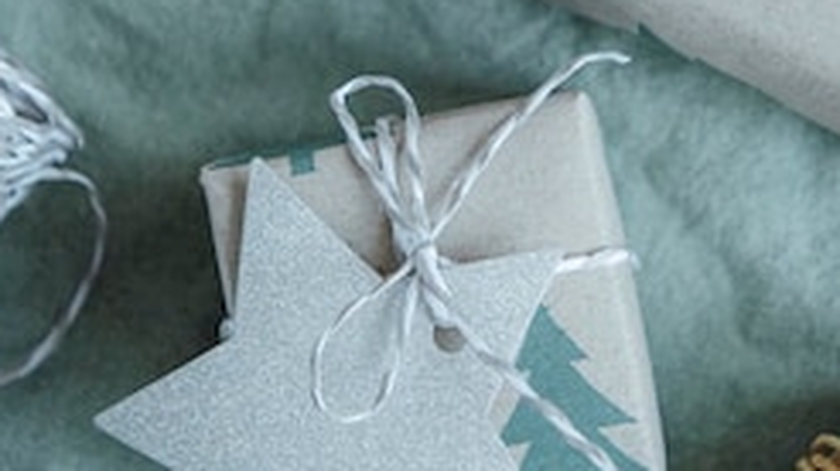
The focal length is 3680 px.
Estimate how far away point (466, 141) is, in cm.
68.3
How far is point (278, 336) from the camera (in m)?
0.676
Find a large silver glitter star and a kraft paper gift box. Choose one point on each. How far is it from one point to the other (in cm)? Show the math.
Large silver glitter star: at (336, 459), depth ≈ 67.6 cm
Kraft paper gift box: at (496, 226), depth ≈ 68.2 cm
Gap in the image plane ≈ 5.1 cm
Depth gap = 68.2 − 67.6 = 0.6 cm
Straight-line distance = √(gap in the image plane² + depth gap²) = √(5.1² + 0.6²) = 5.1 cm
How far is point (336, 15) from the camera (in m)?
0.729
